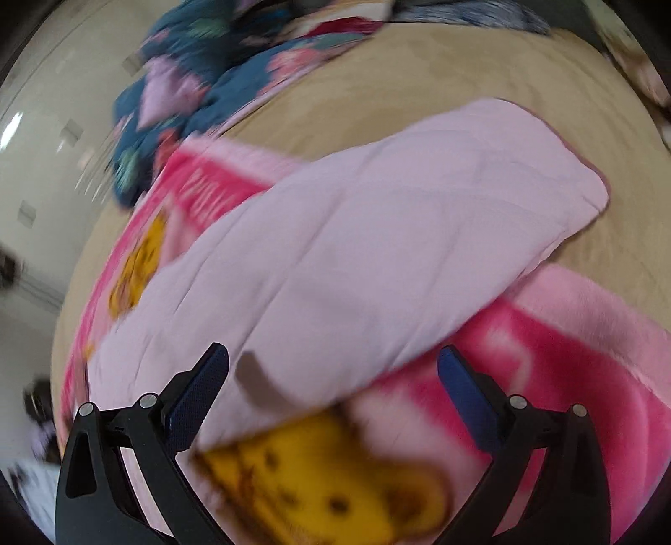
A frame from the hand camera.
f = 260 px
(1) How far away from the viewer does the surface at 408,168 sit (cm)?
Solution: 13.4 cm
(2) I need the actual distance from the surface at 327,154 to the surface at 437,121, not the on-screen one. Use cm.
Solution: 11.4 cm
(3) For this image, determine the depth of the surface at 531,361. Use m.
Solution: 0.085 m
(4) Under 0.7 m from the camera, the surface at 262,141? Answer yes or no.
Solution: Yes
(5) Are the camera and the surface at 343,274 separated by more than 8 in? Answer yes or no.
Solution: No
